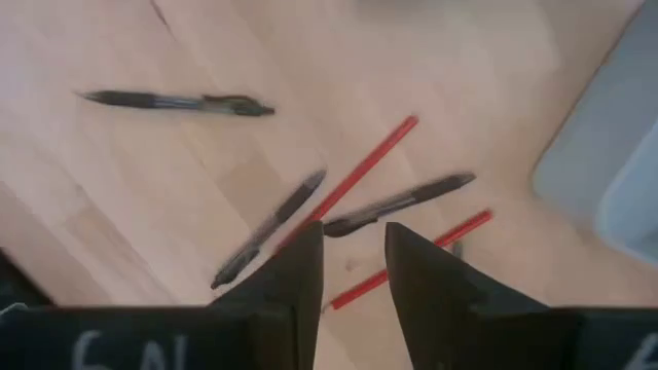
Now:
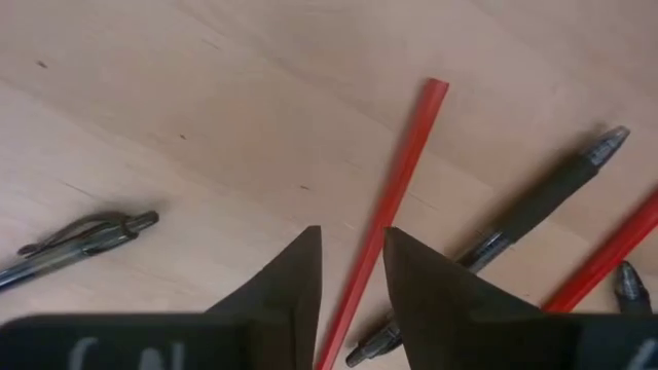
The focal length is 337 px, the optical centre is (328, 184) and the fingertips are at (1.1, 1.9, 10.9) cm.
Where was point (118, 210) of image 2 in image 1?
[257, 100]
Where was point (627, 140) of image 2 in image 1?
[475, 179]
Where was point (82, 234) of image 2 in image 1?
[237, 103]
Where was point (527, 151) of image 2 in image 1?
[438, 165]
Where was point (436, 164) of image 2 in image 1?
[399, 152]
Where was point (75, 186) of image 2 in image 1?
[240, 78]
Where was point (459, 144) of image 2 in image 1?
[411, 148]
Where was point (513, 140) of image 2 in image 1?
[434, 157]
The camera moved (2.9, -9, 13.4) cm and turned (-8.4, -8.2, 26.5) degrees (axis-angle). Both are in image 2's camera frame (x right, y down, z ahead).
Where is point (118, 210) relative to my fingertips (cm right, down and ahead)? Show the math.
In image 1: (257, 100)
Lens distortion: small
Without the rotation = (257, 100) rotated by (8.4, 8.2, -26.5) degrees = (261, 81)
Disparity in x = 261 − 118 = 143 px
Pixels from centre = 261 − 328 = -67 px
Depth = (focal length × move right − pixels from centre × move ahead) / disparity = (337 × 2.9 − (-67) × 13.4) / 143 = (977.3 − (-897.8)) / 143 = 1875.1 / 143 = 13.1 cm
Right of the camera = (x − centre x) × depth / focal length = (118 − 328) × 13.1 / 337 = -8.2 cm
Down from the camera = (y − centre y) × depth / focal length = (210 − 184) × 13.1 / 337 = 1.0 cm
From the fingertips = (right, down, depth) − fingertips = (-8.2, 1.0, 13.1) − (1.1, 1.9, 10.9) = (-9.3, -0.9, 2.2) cm
Would the fingertips close on that exact spot? no
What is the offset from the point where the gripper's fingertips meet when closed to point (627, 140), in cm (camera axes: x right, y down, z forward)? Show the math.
In image 1: (475, 179)
Lens distortion: small
Without the rotation = (475, 179) rotated by (8.4, 8.2, -26.5) degrees = (508, 44)
Disparity in x = 508 − 627 = -119 px
Pixels from centre = 508 − 328 = 180 px
Depth = (focal length × move right − pixels from centre × move ahead) / disparity = (337 × 2.9 − 180 × 13.4) / (-119) = (977.3 − 2412) / (-119) = -1434.7 / (-119) = 12.1 cm
Right of the camera ≈ 10.9 cm
Down from the camera ≈ -1.6 cm
From the fingertips = (right, down, depth) − fingertips = (10.9, -1.6, 12.1) − (1.1, 1.9, 10.9) = (9.8, -3.5, 1.2) cm
Would the fingertips close on that exact spot? no
